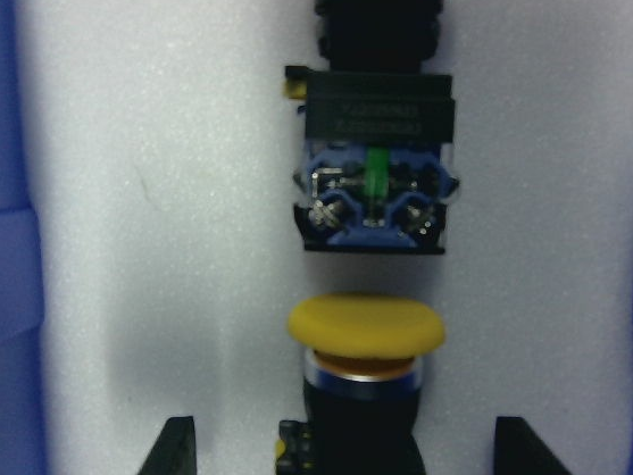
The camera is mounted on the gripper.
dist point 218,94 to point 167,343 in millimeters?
About 80 millimeters.
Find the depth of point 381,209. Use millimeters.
About 137 millimeters.
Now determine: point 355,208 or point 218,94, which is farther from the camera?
Point 218,94.
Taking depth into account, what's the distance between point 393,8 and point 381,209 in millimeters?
About 51 millimeters.
